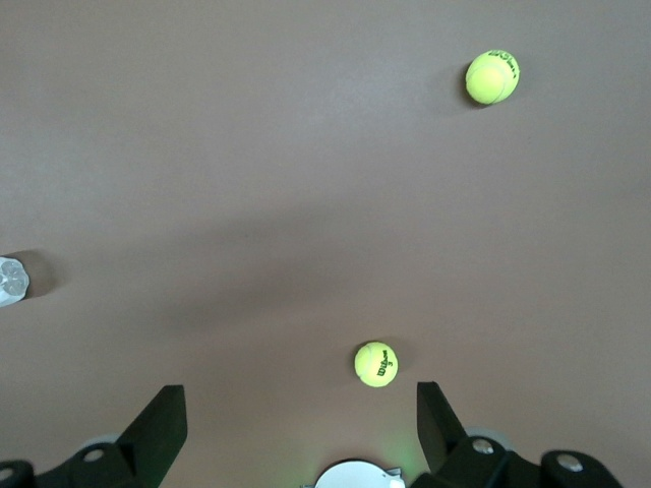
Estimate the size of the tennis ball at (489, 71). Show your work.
Actual size ~ 6.5 cm
Opposite edges: (481, 55), (503, 99)
Apparent size = sqrt((503 - 481)**2 + (99 - 55)**2) = 49 px
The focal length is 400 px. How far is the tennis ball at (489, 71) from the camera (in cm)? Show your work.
Distance = focal length * actual size / apparent size = 400 * 6.5 / 49 = 53.1 cm
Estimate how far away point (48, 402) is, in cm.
67.4
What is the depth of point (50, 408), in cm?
67.8
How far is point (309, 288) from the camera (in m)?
0.63
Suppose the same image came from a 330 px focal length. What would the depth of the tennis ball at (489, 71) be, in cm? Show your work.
Distance = focal length * actual size / apparent size = 330 * 6.5 / 49 = 43.8 cm
